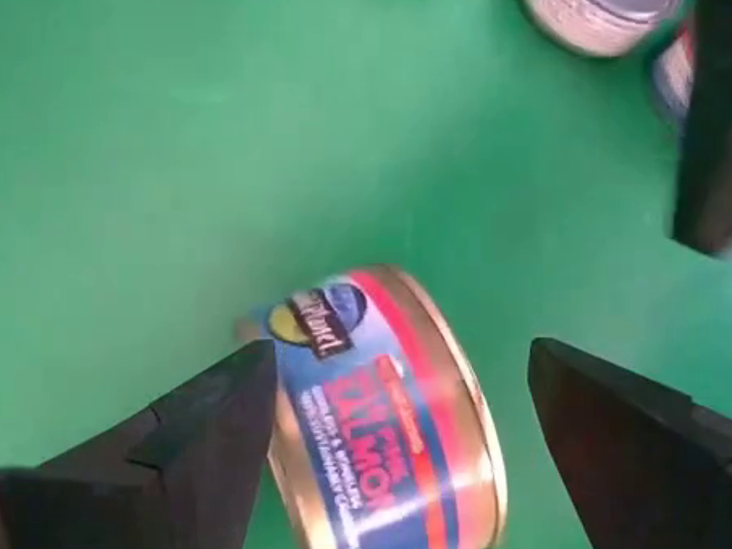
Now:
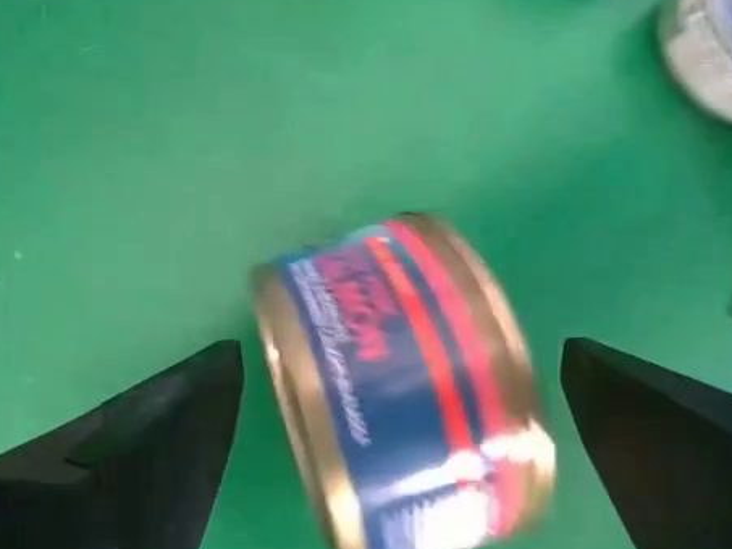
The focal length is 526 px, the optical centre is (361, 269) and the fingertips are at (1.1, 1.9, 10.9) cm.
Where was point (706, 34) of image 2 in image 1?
out of view
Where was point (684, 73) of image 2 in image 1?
[549, 19]
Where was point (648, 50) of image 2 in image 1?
[515, 4]
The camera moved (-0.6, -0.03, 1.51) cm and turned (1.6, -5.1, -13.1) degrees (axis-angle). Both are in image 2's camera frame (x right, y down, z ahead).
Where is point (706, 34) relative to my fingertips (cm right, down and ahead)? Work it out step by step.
Match in image 1: out of view, so can't triangulate
Depth: about 23.6 cm
Right of the camera: about 15.7 cm
Down from the camera: about -10.7 cm
From the fingertips = (right, down, depth) - fingertips = (15.7, -10.7, 23.6) - (1.1, 1.9, 10.9) = (14.6, -12.6, 12.7) cm
Is that point where the fingertips would close? no
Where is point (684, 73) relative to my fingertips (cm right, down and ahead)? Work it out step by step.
Match in image 1: (549, 19)
Lens distortion: small
Corrected for the turn = (549, 19) rotated by (-1.6, 5.1, 13.1) degrees = (653, 82)
Parallax in x = 653 - 684 = -31 px
Pixels from centre = 653 - 361 = 292 px
Depth = (focal length * move right - pixels from centre * move ahead) / parallax = (526 * (-0.6) - 292 * 1.51) / (-31) = (-315.6 - 440.92) / (-31) = -756.52 / (-31) = 24.4 cm
Right of the camera: about 15.2 cm
Down from the camera: about -9.2 cm
From the fingertips = (right, down, depth) - fingertips = (15.2, -9.2, 24.4) - (1.1, 1.9, 10.9) = (14.1, -11.1, 13.5) cm
Is that point where the fingertips would close? no
